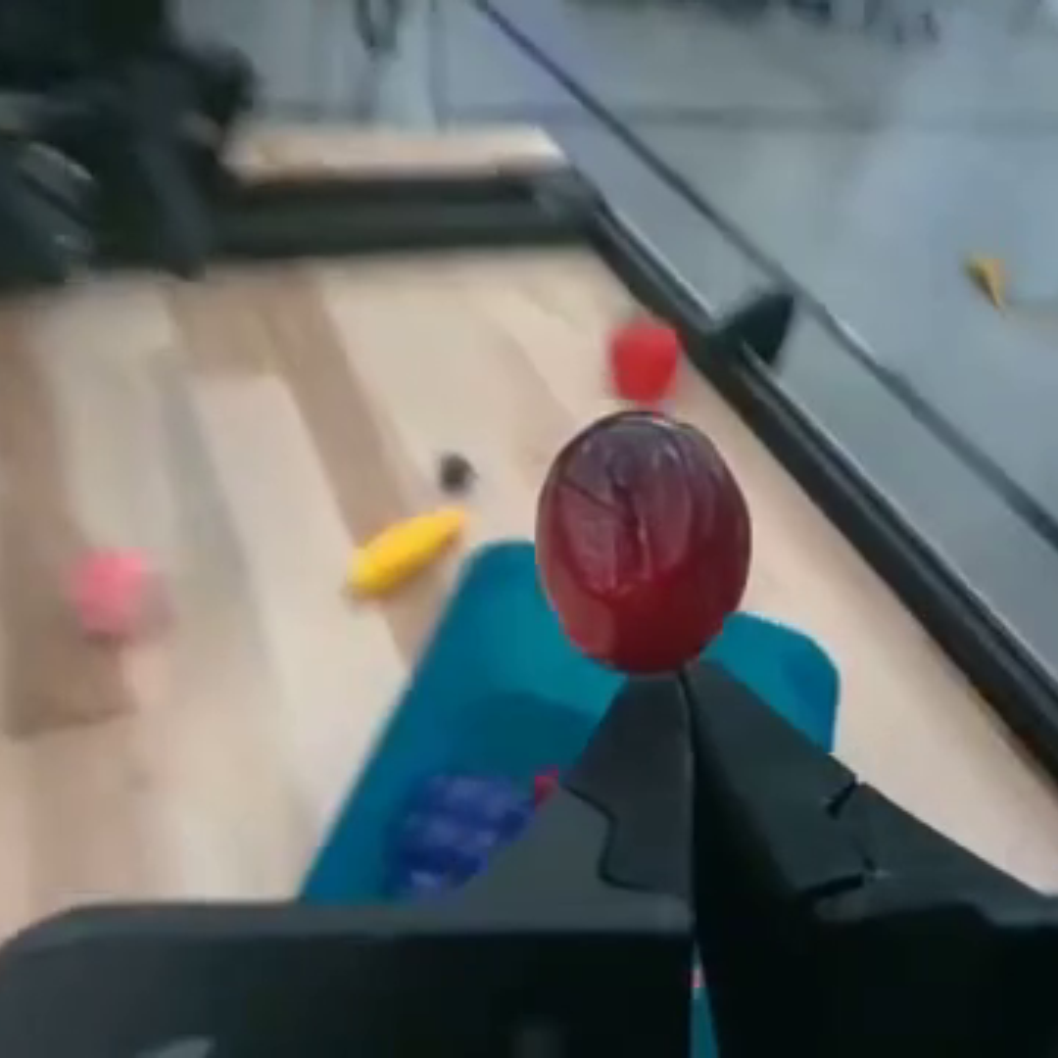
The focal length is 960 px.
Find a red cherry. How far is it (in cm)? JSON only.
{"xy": [645, 518], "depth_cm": 9.7}
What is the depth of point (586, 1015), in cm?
3.5
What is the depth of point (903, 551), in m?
0.446
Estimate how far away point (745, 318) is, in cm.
54.7
